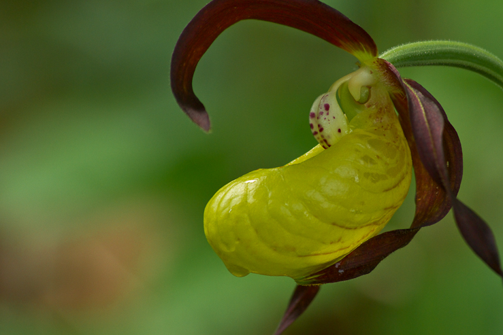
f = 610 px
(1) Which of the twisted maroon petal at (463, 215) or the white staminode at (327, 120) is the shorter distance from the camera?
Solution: twisted maroon petal
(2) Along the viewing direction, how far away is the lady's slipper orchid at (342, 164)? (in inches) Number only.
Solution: 4
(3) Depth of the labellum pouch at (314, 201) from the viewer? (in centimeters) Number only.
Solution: 9
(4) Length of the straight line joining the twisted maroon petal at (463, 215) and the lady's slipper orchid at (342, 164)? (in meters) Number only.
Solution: 0.02
